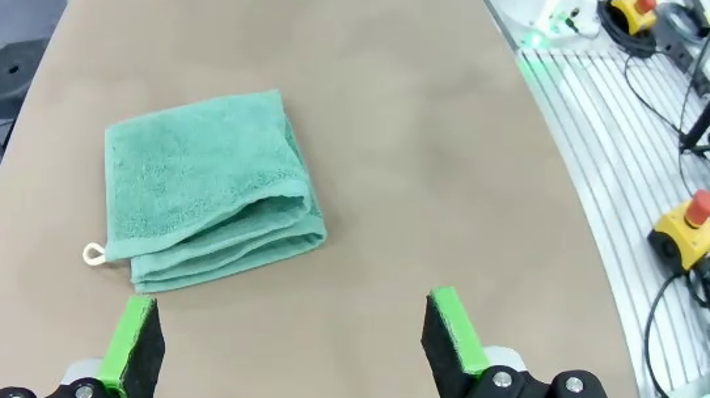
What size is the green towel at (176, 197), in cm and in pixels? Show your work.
Physical span ≈ 17.8 cm
Opposite edges: (107, 215), (304, 165)
Apparent span = √((304 - 107)² + (215 - 165)²) = 203 px
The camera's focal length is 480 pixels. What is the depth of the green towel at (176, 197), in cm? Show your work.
Depth = focal length · physical span / apparent span = 480 · 17.8 / 203 = 42.1 cm
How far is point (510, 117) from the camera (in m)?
0.472
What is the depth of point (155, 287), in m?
0.373
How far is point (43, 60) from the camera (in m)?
0.556
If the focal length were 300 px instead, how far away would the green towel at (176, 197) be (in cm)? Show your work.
Depth = focal length · physical span / apparent span = 300 · 17.8 / 203 = 26.3 cm
